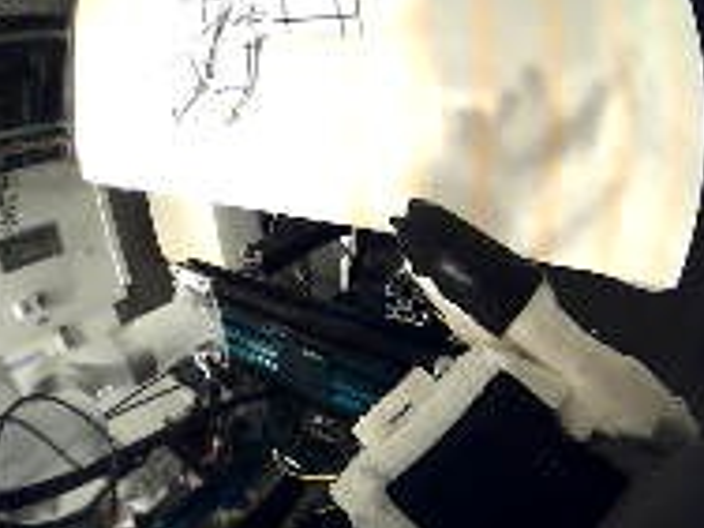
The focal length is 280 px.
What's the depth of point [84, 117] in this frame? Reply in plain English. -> In camera coordinates, point [84, 117] has a depth of 27.8 in.
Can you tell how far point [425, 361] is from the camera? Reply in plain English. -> The distance between the lens and point [425, 361] is 11.9 in.
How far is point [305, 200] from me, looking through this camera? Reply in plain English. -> The distance from the camera to point [305, 200] is 14.2 in.
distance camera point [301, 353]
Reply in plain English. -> Looking through the camera, point [301, 353] is about 14.7 in away.
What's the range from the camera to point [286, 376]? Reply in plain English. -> The distance between the lens and point [286, 376] is 16.3 in.
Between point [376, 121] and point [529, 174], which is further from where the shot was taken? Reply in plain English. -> Between point [376, 121] and point [529, 174], the one that lies farther from the camera is point [376, 121].
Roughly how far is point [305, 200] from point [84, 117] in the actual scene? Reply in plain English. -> The real-world distance between point [305, 200] and point [84, 117] is approximately 44.3 in.
